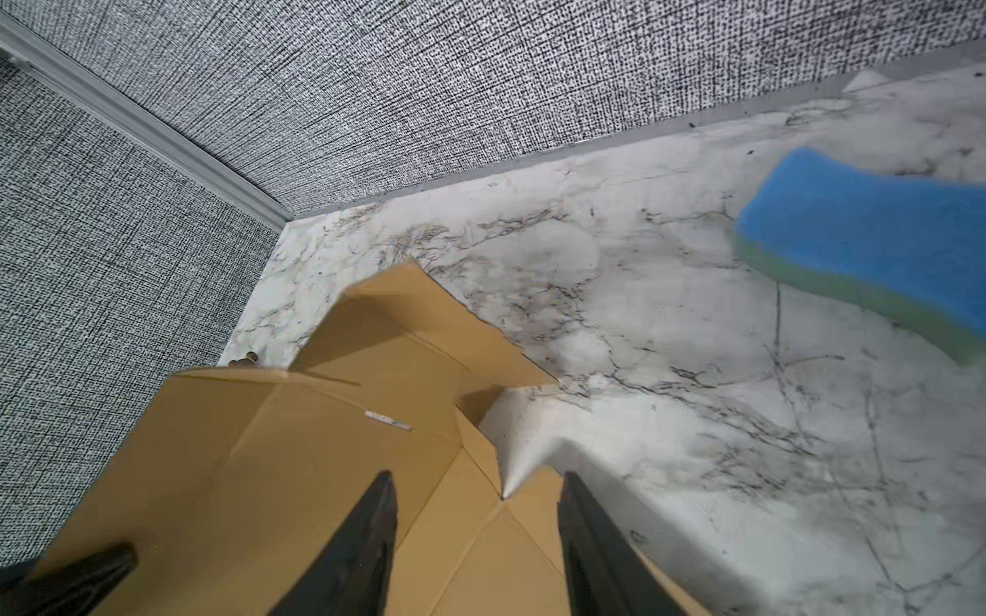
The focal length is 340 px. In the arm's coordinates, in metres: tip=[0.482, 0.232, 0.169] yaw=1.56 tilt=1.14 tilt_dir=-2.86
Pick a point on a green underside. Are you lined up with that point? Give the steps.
Green underside: pixel (860, 293)
Where the gripper would land if lowered vertically: (611, 516)
Gap right in the image ≈ 0.147 m
Gap up in the image ≈ 0.085 m
Image right, in the arm's axes = (cos(yaw), sin(yaw)) = (cos(1.56), sin(1.56)) = (0.011, 1.000)
Image up, in the arm's axes = (-sin(yaw), cos(yaw)) = (-1.000, 0.011)
Move = gap right × image right + gap up × image up = 0.147 × (0.011, 1.000) + 0.085 × (-1.000, 0.011) = (-0.083, 0.148) m
New position = tip + move = (0.482, 0.232) + (-0.083, 0.148) = (0.399, 0.380) m
Distance to move = √((-0.083)² + 0.148²) = 0.170 m
Lined up (within 0.02 m)? 0.170 ≥ 0.02, so no
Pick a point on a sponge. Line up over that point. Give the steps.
Sponge: pixel (878, 242)
Where the gripper would land if lowered vertically: (611, 516)
Gap right in the image ≈ 0.157 m
Gap up in the image ≈ 0.099 m
Image right, in the arm's axes = (cos(yaw), sin(yaw)) = (cos(1.56), sin(1.56)) = (0.011, 1.000)
Image up, in the arm's axes = (-sin(yaw), cos(yaw)) = (-1.000, 0.011)
Move = gap right × image right + gap up × image up = 0.157 × (0.011, 1.000) + 0.099 × (-1.000, 0.011) = (-0.097, 0.158) m
New position = tip + move = (0.482, 0.232) + (-0.097, 0.158) = (0.385, 0.390) m
Distance to move = √((-0.097)² + 0.158²) = 0.185 m
Lined up before moving (within 0.02 m)? 0.185 ≥ 0.02, so no
